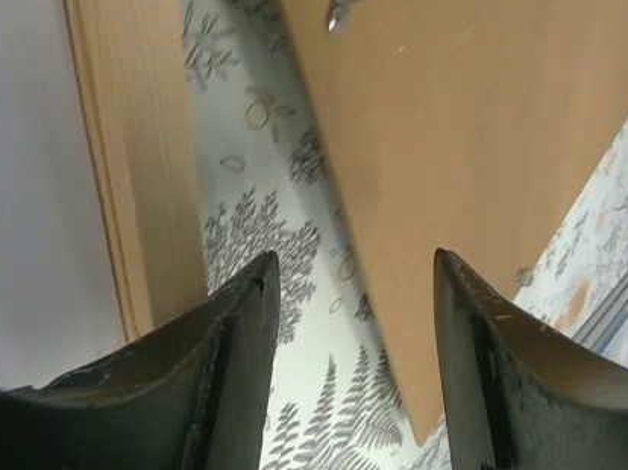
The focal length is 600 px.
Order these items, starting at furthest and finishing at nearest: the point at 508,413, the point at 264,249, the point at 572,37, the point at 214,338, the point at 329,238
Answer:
1. the point at 572,37
2. the point at 329,238
3. the point at 264,249
4. the point at 214,338
5. the point at 508,413

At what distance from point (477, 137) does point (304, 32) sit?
0.110 metres

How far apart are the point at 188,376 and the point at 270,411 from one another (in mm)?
129

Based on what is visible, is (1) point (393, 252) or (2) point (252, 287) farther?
(1) point (393, 252)

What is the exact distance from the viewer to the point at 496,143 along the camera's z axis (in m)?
0.234

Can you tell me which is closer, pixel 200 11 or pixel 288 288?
pixel 200 11

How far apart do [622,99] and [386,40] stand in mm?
272

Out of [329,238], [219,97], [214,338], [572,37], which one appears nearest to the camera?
[214,338]

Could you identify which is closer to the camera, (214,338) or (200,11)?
(214,338)

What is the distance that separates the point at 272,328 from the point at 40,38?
7.4cm

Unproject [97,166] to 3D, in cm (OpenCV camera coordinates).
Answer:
(-4.2, -1.4, 11.9)

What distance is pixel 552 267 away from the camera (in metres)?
0.372

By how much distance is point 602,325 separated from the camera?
536mm

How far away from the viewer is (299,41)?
0.129m

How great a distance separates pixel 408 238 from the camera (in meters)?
0.203

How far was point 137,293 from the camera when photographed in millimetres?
127

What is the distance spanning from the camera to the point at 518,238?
0.955ft

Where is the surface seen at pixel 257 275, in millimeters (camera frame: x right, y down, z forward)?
(-12, 8, 129)

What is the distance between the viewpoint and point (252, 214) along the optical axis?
0.164 m

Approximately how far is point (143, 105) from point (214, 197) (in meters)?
0.047

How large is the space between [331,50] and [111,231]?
0.210 ft

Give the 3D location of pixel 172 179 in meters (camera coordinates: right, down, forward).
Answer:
(-0.028, -0.011, 0.118)

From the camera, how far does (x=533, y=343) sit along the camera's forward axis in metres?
0.088
